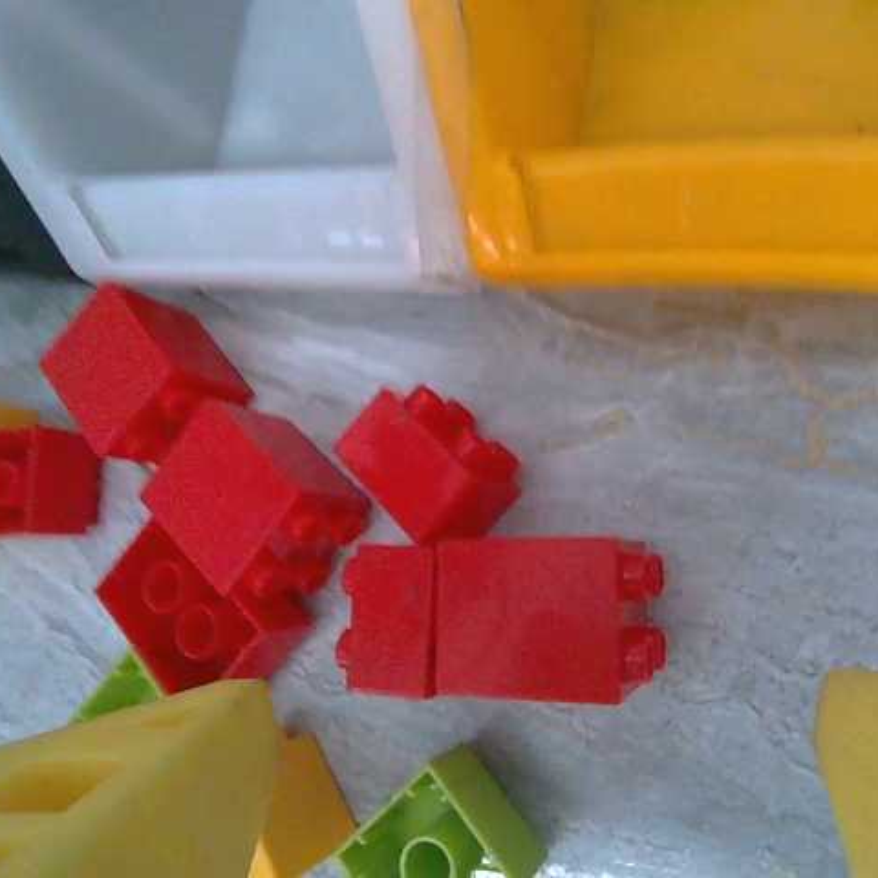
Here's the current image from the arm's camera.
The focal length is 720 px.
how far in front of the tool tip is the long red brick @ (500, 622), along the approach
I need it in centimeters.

4.4

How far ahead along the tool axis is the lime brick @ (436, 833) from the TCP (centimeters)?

3.2

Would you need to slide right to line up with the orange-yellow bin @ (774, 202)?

Yes.

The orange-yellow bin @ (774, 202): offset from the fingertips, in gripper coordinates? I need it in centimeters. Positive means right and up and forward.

(4.2, 5.6, 6.5)

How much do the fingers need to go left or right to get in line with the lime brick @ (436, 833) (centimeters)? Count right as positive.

-2.3

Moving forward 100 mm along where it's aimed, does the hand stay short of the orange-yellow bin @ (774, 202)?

No.

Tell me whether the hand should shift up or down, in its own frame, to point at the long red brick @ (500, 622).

down

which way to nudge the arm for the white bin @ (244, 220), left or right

left

